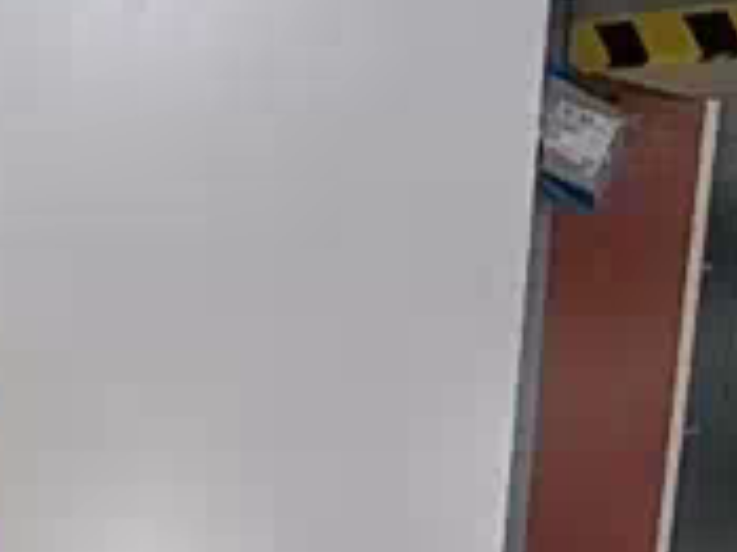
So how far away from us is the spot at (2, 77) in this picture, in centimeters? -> Depth: 25.2 cm.
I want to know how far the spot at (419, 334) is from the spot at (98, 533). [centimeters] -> They're about 17.4 cm apart.
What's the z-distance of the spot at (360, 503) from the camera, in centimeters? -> 39.1 cm or so.
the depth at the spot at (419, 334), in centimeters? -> Depth: 41.1 cm.
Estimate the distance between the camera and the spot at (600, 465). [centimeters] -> It's 255.0 cm away.
